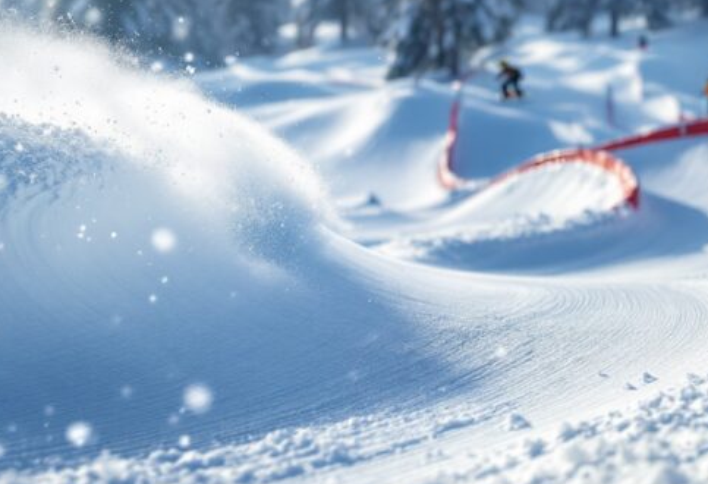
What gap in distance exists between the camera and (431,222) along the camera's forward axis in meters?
18.5

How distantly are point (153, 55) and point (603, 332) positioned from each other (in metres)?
31.4

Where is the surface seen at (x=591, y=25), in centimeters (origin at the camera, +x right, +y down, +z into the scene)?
(1421, -1294, 5062)

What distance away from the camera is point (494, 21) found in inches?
1351

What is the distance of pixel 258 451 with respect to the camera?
4573mm

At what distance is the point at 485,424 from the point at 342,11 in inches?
2044

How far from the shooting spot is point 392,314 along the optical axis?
6.99m

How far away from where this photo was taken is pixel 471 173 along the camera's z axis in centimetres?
2417

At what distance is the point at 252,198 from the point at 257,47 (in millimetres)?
49703

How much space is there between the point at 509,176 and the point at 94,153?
13.2m

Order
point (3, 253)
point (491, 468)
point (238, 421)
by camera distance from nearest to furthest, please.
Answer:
point (491, 468) < point (238, 421) < point (3, 253)

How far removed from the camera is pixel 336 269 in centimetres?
780

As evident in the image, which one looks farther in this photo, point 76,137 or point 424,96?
point 424,96

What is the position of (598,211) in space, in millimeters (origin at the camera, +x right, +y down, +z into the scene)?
(4010, -491, 13812)

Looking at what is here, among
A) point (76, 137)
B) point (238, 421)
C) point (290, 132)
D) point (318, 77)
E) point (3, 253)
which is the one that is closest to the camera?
point (238, 421)

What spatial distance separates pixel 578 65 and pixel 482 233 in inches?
1146

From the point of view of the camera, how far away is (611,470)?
3.83 meters

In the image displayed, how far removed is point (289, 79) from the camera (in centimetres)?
3763

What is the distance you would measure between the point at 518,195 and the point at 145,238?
41.4 feet

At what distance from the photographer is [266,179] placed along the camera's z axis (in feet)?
29.5

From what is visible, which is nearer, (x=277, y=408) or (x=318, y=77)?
(x=277, y=408)

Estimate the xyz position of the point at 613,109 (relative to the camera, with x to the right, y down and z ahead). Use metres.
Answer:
(9.09, -4.65, 29.59)

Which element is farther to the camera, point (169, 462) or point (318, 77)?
point (318, 77)
